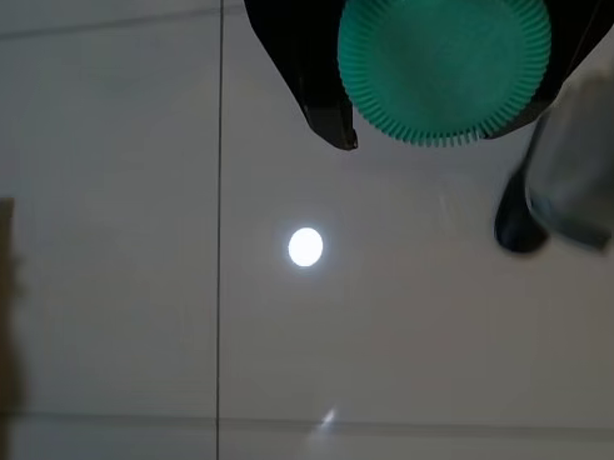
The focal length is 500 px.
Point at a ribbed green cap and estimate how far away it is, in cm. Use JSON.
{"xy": [444, 31], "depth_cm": 6.8}
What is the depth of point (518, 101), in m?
0.07
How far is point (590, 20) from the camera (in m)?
0.07
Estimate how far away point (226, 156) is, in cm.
61.1
